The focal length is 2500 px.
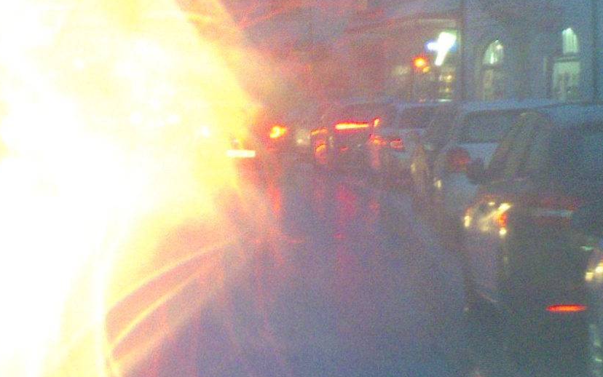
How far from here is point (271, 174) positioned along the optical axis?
46.1 meters

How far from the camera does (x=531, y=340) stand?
1356 centimetres

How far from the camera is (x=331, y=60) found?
78.6 m

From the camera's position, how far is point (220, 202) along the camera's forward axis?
46.1 meters

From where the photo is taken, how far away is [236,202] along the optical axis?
46228 mm

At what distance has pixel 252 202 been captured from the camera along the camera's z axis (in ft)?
151
